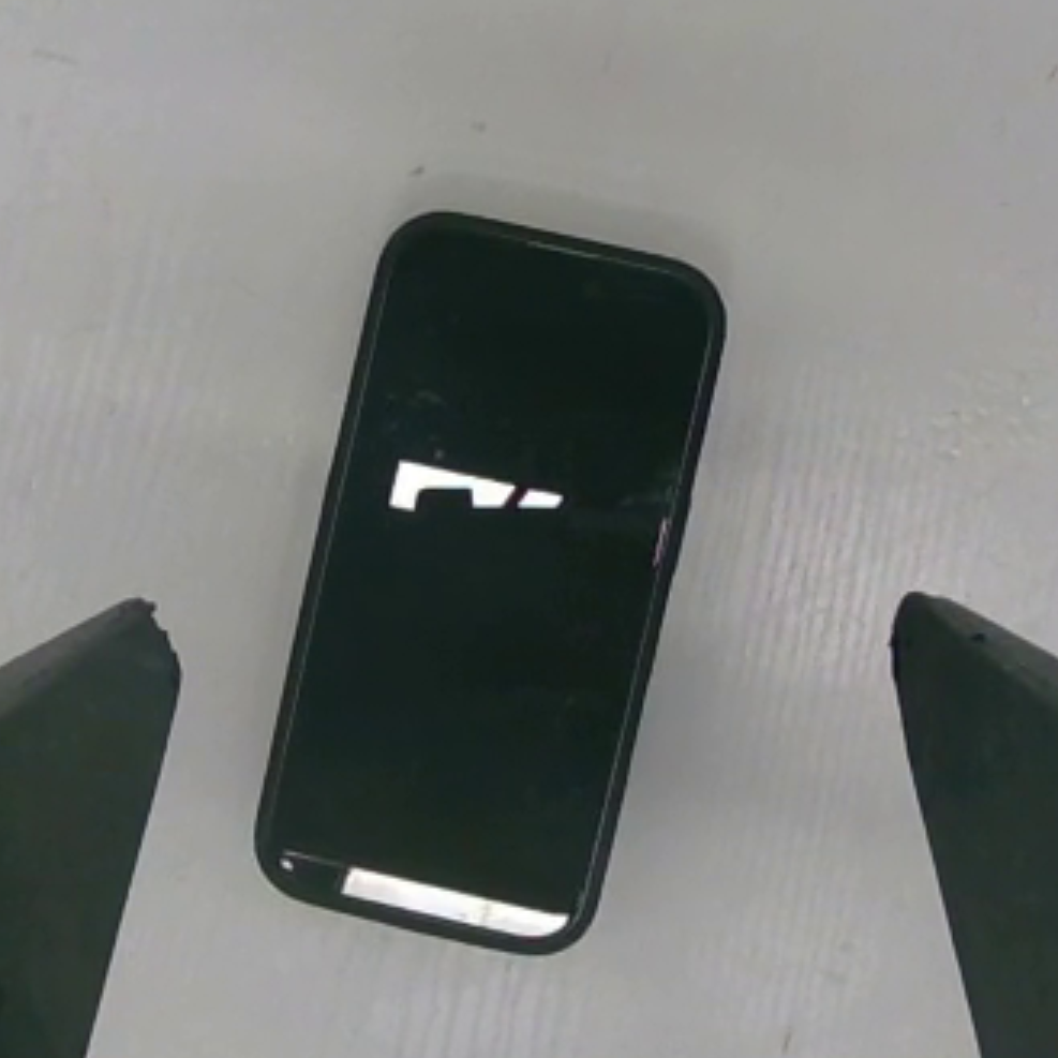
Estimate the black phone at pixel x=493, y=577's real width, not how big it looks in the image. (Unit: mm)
Approx. 74 mm.
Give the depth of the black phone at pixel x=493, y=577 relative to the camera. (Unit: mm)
Approx. 266 mm.
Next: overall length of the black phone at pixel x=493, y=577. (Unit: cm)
Approx. 15.1 cm.
